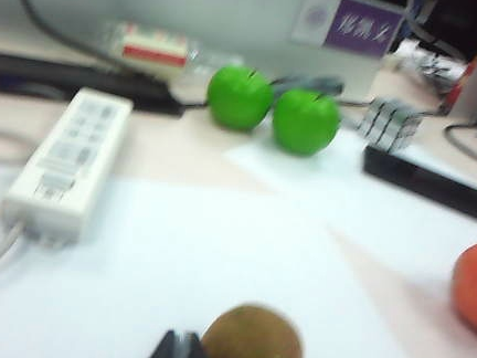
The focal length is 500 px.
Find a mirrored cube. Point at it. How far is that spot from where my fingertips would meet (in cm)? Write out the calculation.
Where the fingertips would meet: at (181, 340), depth: about 9.5 cm
Mirrored cube: at (391, 123), depth: about 70.9 cm
Forward = object depth - fingertip depth = 70.9 - 9.5 = 61.4 cm
Right of the fingertips: about 23.7 cm
Down from the fingertips: about -6.1 cm
Straight-line distance = sqrt(forward^2 + right^2 + down^2) = sqrt(61.4^2 + 23.7^2 + (-6.1)^2) = 66.1 cm
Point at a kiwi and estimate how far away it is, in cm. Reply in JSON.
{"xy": [255, 354], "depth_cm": 26.5}
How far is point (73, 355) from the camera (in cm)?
28.8
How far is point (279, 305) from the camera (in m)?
0.38
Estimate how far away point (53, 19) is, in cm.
64.6
